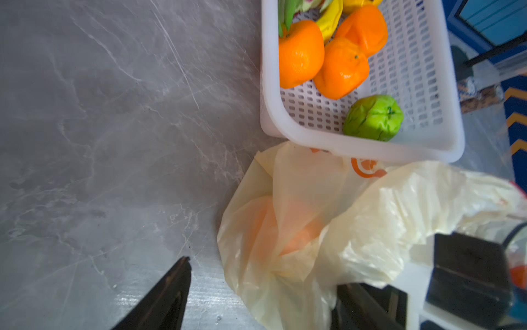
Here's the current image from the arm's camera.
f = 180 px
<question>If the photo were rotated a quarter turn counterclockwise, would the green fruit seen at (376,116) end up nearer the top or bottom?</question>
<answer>top</answer>
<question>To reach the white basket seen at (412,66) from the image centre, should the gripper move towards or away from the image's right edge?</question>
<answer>towards</answer>
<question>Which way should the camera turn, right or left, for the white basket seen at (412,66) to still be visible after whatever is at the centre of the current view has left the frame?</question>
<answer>right</answer>
